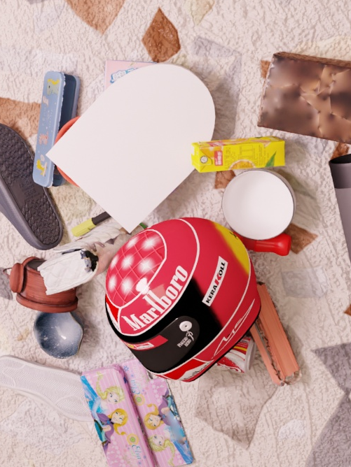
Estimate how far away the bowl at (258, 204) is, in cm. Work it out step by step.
Endpoints: (221, 204), (295, 204)
True size ≈ 11.7 cm
Size in pixels = 295 - 221 = 74 px
Focal length ≈ 640 px
Depth = focal length * true size / size in pixels = 640 * 11.7 / 74 = 101.2 cm
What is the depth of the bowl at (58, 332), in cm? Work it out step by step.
Endpoints: (33, 332), (83, 332)
True size ≈ 9.8 cm
Size in pixels = 83 - 33 = 50 px
Depth = focal length * true size / size in pixels = 640 * 9.8 / 50 = 125.4 cm
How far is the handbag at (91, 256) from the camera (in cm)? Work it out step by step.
Endpoints: (43, 279), (145, 226)
True size ≈ 19.8 cm
Size in pixels = sqrt((145 - 43)^2 + (279 - 226)^2) = 115 px
Depth = focal length * true size / size in pixels = 640 * 19.8 / 115 = 110.2 cm
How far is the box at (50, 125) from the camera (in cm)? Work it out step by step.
Endpoints: (62, 72), (47, 187)
True size ≈ 20.9 cm
Size in pixels = sqrt((62 - 47)^2 + (187 - 72)^2) = 116 px
Depth = focal length * true size / size in pixels = 640 * 20.9 / 116 = 115.3 cm
